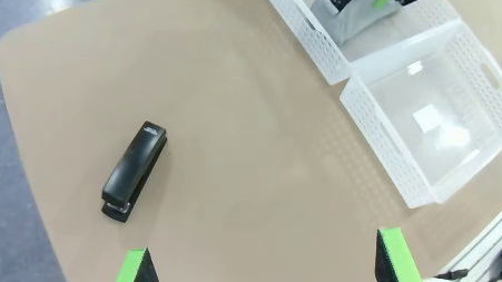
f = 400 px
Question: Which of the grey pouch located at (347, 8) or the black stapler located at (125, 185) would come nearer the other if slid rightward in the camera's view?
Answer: the black stapler

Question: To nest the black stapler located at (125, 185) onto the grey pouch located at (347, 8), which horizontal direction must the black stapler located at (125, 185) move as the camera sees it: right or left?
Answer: right

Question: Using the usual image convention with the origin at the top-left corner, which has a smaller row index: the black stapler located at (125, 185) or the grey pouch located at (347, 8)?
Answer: the grey pouch

